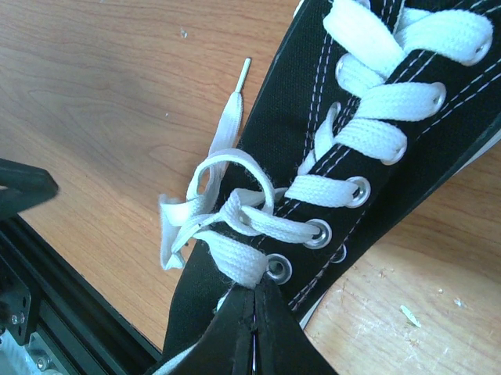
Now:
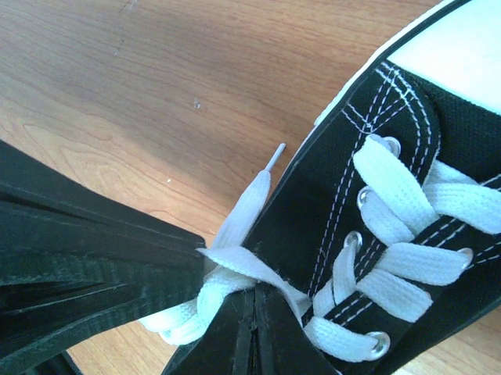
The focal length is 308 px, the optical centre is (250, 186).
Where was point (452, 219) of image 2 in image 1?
[421, 52]
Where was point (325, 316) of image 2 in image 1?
[307, 173]
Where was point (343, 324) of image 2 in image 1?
[323, 175]
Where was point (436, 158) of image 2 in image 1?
[404, 4]
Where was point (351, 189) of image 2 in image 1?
[330, 64]
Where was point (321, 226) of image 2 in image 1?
[305, 110]
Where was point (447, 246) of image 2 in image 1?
[416, 80]
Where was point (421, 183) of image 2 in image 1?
[391, 31]
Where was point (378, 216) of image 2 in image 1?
[353, 74]
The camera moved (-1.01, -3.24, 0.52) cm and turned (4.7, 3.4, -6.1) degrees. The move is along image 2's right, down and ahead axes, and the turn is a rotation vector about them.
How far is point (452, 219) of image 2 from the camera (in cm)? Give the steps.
Same point in image 1: (421, 52)
Lens distortion: small
Corrected for the turn = (421, 52) rotated by (-4.7, -3.4, 6.1) degrees = (404, 101)
Shift in y = 101 - 219 = -118 px
Pixels from centre = 101 - 186 = -85 px
Depth = (focal length · move down - pixels from centre · move ahead) / shift = (308 · (-3.24) - (-85) · 0.52) / (-118) = (-997.92 - (-44.2)) / (-118) = -953.72 / (-118) = 8.1 cm
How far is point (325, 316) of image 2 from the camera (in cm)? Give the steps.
Same point in image 1: (307, 173)
Lens distortion: small
Corrected for the turn = (307, 173) rotated by (-4.7, -3.4, 6.1) degrees = (288, 203)
Shift in y = 203 - 316 = -113 px
Pixels from centre = 203 - 186 = 17 px
Depth = (focal length · move down - pixels from centre · move ahead) / shift = (308 · (-3.24) - 17 · 0.52) / (-113) = (-997.92 - 8.84) / (-113) = -1006.76 / (-113) = 8.9 cm
